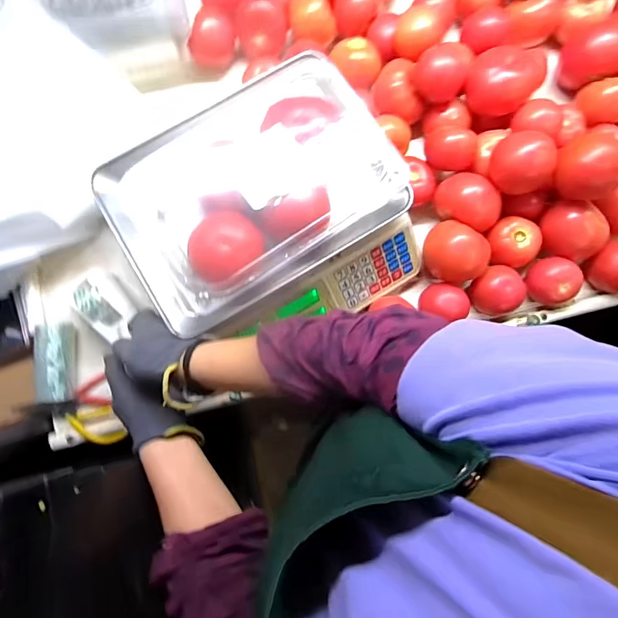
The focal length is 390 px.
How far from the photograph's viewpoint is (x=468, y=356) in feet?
0.751

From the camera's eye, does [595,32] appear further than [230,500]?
Yes

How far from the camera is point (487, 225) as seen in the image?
1.745ft

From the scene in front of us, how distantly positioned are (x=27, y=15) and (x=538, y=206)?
0.693 m

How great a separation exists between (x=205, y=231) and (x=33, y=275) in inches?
13.25

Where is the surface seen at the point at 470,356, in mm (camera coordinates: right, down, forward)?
(94, 28, 228)

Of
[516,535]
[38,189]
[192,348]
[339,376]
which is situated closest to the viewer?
[516,535]

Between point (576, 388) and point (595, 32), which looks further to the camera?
point (595, 32)

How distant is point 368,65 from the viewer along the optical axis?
0.555 metres

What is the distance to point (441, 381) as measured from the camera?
229 mm

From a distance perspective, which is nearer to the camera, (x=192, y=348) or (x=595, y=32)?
(x=192, y=348)

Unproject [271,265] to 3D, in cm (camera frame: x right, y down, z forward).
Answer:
(-3.9, -4.5, 40.6)

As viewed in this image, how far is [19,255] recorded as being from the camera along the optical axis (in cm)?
50.4

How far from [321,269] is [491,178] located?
0.256 metres

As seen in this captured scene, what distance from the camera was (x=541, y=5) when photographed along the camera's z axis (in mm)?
554

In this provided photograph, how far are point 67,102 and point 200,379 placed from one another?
419 mm

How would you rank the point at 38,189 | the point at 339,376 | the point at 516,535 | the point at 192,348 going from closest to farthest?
the point at 516,535 → the point at 339,376 → the point at 192,348 → the point at 38,189

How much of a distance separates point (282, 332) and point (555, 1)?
2.089 ft

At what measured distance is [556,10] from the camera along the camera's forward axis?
22.43 inches

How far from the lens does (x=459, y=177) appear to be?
0.527 metres

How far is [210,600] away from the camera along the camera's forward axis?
348mm

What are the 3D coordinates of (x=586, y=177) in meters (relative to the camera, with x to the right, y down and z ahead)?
(0.338, -0.160, 0.481)

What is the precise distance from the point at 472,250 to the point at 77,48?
0.563 meters
